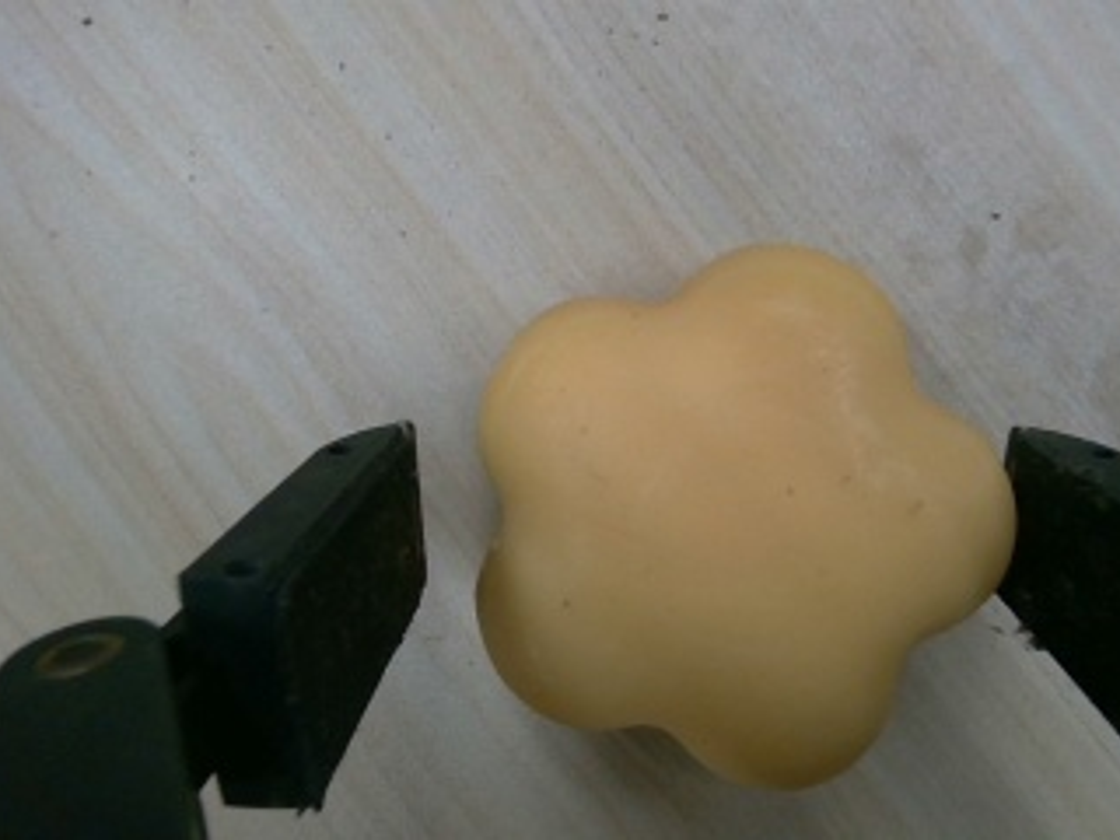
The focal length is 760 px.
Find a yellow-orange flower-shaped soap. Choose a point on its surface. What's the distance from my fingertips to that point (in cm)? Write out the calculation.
Where the fingertips would meet: pixel (699, 463), depth ≈ 11.2 cm
Yellow-orange flower-shaped soap: pixel (740, 526), depth ≈ 7.5 cm
Ahead = object depth - fingertip depth = 7.5 - 11.2 = -3.7 cm
Right of the fingertips ≈ 0.1 cm
Down from the fingertips ≈ 0.4 cm
Total distance = sqrt(ahead^2 + right^2 + down^2) = sqrt((-3.7)^2 + 0.1^2 + 0.4^2) = 3.7 cm
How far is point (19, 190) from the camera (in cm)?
11.6
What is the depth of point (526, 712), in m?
0.119
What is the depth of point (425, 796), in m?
0.120
